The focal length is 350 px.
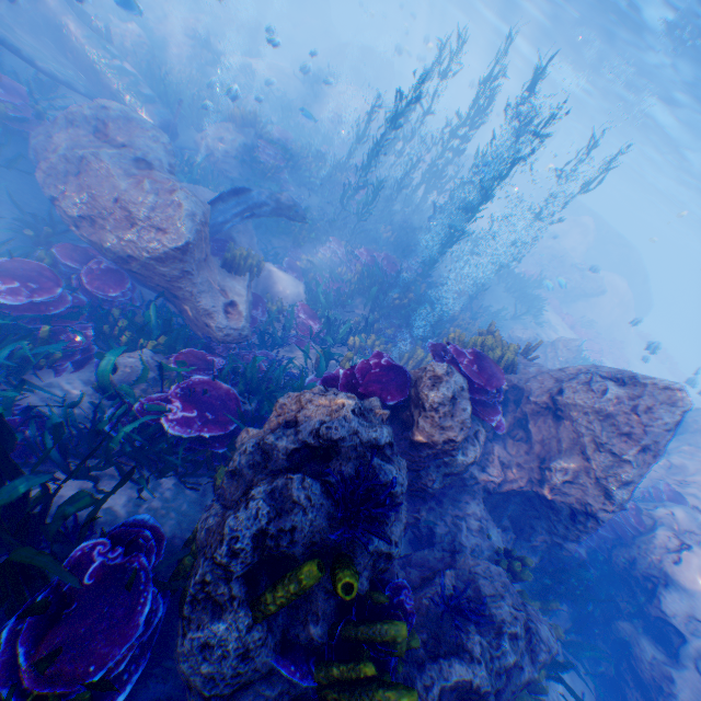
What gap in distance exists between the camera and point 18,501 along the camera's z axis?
9.75ft

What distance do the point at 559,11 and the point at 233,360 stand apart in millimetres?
28158

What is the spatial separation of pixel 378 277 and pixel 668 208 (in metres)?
60.2

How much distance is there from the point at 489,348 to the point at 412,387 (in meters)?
3.30

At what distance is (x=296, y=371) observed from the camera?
7688 millimetres

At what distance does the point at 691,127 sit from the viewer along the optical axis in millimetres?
21656

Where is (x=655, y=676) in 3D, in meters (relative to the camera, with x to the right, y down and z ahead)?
(6.13, 6.55, 7.05)

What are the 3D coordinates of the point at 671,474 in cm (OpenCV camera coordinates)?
(1003, 388, 1094)

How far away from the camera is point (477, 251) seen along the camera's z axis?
57.9 feet

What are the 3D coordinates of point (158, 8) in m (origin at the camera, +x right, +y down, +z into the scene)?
(-10.99, -19.56, 20.03)

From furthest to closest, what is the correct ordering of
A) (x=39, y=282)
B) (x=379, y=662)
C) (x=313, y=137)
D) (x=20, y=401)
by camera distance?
(x=313, y=137)
(x=39, y=282)
(x=20, y=401)
(x=379, y=662)

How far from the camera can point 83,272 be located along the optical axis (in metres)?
6.80

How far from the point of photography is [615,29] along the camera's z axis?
705 inches

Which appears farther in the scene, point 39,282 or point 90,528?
point 39,282

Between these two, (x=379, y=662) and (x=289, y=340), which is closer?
(x=379, y=662)

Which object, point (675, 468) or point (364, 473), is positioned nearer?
point (364, 473)

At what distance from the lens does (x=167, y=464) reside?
180 inches

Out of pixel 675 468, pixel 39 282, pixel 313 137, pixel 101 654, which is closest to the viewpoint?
pixel 101 654

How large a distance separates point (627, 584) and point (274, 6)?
176ft

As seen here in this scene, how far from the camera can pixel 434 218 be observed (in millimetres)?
14734

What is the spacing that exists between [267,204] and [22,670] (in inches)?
362

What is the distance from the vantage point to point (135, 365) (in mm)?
5594

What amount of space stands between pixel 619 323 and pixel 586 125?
26.8 meters
